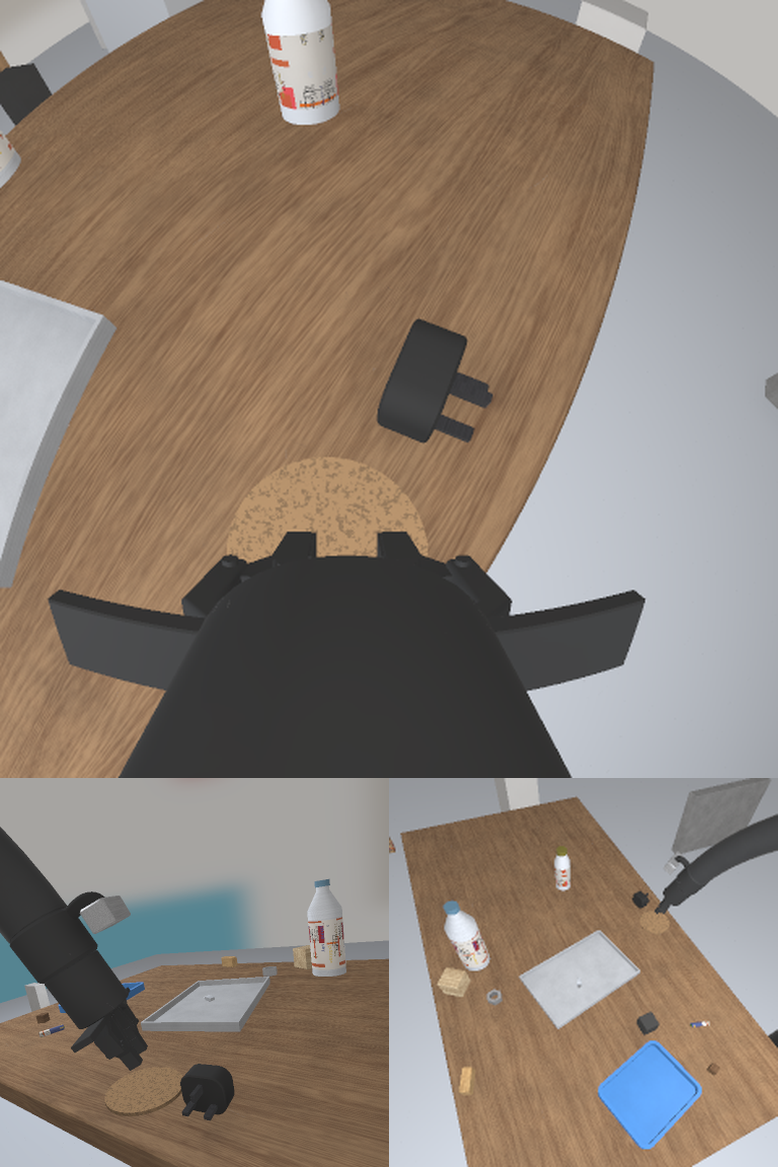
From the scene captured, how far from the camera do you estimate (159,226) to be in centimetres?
22.8

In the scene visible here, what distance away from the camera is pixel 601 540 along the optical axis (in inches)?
31.81

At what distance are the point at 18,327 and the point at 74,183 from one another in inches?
5.86

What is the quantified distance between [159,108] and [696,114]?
2.756 m

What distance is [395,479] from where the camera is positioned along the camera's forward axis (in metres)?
0.181

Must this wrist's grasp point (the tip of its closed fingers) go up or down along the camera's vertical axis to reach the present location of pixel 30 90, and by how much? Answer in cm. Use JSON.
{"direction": "up", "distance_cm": 102.9}

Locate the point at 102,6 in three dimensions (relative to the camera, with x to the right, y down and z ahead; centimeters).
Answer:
(-82.5, -119.6, 63.7)

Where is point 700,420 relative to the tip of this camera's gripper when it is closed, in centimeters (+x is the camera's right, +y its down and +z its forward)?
(88.4, 3.2, 78.9)

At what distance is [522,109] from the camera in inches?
11.32

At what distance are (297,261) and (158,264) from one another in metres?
0.090

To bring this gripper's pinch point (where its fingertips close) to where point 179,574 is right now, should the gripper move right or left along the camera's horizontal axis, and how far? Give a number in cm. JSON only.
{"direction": "left", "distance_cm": 8.2}

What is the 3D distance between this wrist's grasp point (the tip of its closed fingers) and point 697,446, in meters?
1.149

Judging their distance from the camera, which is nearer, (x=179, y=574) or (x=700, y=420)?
(x=179, y=574)

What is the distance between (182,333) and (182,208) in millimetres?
101

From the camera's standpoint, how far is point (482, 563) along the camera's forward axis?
170mm

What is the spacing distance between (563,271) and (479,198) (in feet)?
0.233

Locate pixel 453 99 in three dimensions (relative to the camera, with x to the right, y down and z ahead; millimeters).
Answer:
(61, -242, 286)

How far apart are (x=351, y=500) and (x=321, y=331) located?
0.085 meters

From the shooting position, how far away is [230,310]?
0.207 metres

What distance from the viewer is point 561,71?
1.071 ft

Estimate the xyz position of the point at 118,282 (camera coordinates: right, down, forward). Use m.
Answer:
(-0.167, -0.068, 0.212)

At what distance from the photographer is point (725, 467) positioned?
87.4 centimetres

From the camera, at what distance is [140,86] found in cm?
30.5
